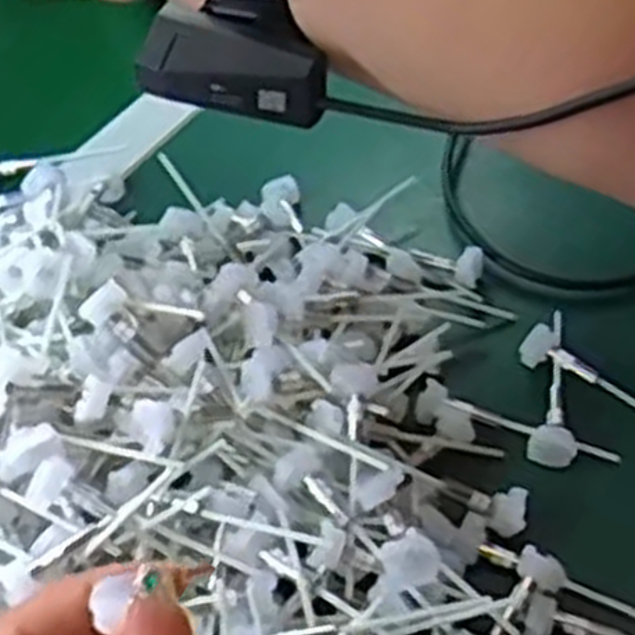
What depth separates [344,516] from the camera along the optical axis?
0.40 m

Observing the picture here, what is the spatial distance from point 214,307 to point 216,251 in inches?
2.09

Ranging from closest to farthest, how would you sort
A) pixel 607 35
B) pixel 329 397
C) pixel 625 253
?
pixel 607 35 → pixel 329 397 → pixel 625 253

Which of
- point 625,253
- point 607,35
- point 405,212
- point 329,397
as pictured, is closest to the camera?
point 607,35

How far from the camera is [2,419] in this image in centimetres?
40.2

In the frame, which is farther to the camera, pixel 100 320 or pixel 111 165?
pixel 111 165

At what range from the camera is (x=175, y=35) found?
0.41 meters

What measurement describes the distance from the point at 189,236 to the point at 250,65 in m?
0.13

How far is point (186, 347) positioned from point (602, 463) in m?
0.18

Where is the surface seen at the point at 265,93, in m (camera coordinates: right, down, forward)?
(-0.020, -0.087, 0.417)

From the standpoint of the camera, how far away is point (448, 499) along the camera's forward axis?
42.4cm

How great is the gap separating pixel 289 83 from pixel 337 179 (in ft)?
0.57

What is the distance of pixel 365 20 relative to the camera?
40.5 cm

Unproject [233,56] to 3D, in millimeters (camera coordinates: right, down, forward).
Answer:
(-32, -100, 409)

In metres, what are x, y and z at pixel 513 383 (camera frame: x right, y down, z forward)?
(0.089, 0.030, 0.484)

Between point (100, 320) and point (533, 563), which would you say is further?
point (100, 320)

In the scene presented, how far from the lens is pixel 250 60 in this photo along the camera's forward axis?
0.41 metres

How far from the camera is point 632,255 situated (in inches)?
19.65

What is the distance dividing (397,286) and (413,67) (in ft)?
0.39

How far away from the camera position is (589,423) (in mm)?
452

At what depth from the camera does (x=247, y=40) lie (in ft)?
1.35

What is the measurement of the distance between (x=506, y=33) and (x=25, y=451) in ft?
0.77
